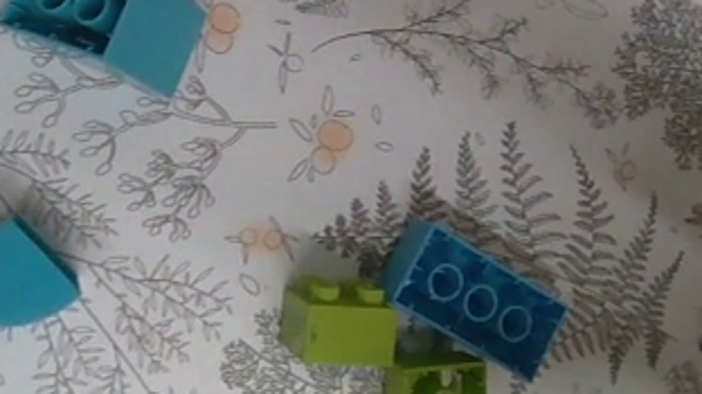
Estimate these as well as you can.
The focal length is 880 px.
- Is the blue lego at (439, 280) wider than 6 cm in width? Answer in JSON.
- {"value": false}
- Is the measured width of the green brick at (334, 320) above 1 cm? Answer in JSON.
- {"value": true}
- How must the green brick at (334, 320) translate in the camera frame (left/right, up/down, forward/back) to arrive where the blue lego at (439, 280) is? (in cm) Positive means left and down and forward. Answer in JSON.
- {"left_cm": -3.9, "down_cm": -0.8, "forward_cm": 2.8}
